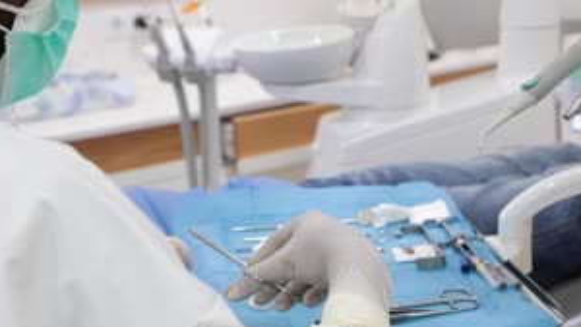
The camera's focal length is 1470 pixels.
which farther the dental probe near x=243, y=266 vs the white sink bowl near x=297, y=53:
The white sink bowl
the latex glove near x=322, y=273 z distance from camera:
174cm
the white sink bowl near x=297, y=53 end-to-end length:
21cm
Euclidean the latex glove near x=322, y=273–the dental probe near x=243, y=266:
15cm
the dental instrument tray near x=419, y=297 range from camera:
178cm
the dental forceps near x=436, y=306 depth:
175cm
the latex glove near x=322, y=273 aperture needed:
12cm
